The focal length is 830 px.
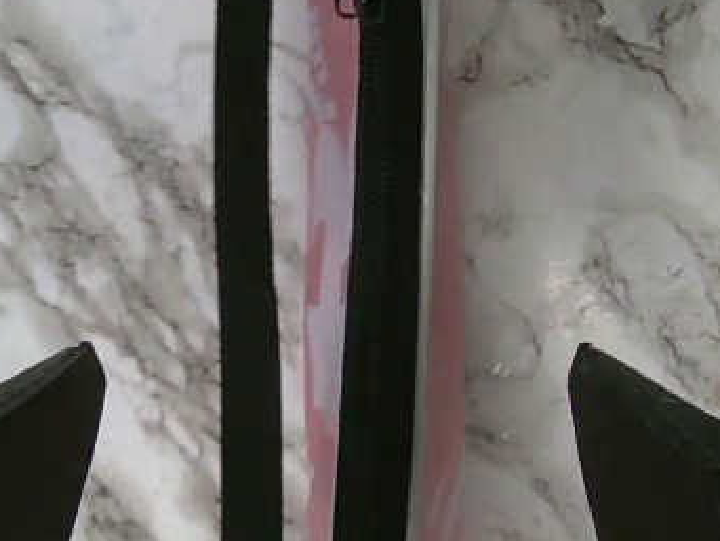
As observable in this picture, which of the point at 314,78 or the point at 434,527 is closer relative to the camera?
the point at 314,78

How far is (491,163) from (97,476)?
245 millimetres

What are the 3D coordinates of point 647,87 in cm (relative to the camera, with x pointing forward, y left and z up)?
(29.8, -10.5, 6.7)

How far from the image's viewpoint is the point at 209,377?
37.5cm

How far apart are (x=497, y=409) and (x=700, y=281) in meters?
0.095

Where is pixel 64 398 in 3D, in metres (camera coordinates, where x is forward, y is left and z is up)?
(0.132, 0.047, -0.021)

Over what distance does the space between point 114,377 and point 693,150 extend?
27.1 cm

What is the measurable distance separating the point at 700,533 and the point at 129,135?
0.314m

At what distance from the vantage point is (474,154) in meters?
0.320

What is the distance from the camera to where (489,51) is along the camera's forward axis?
311 millimetres

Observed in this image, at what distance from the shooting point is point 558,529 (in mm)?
344

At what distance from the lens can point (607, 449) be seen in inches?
5.08

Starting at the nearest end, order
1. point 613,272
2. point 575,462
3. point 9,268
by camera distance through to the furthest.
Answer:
1. point 613,272
2. point 575,462
3. point 9,268

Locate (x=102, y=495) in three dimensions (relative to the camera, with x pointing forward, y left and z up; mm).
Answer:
(407, 127, -111)

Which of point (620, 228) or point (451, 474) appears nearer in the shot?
point (620, 228)

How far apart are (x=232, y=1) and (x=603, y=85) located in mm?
148

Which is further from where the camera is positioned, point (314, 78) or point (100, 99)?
point (100, 99)

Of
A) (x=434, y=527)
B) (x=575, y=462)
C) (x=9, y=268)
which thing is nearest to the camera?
(x=575, y=462)

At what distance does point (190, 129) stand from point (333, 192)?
0.070 metres

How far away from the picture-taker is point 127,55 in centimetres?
35.2

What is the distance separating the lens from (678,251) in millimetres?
307

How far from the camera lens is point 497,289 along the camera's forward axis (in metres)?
0.329

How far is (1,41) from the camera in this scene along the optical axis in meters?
0.368
